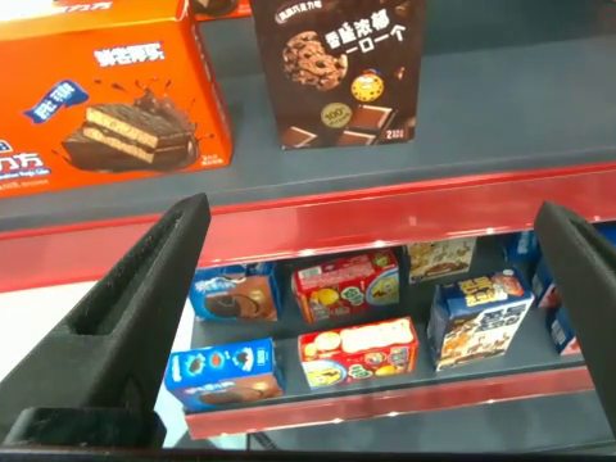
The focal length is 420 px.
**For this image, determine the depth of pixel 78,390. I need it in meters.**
0.071 m.

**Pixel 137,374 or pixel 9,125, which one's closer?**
Pixel 137,374.

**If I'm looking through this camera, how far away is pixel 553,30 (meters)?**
0.331 m.

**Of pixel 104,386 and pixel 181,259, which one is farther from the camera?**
Pixel 181,259.

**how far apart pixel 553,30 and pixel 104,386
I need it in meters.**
0.396 m.

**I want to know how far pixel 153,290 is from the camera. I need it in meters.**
0.093 m.

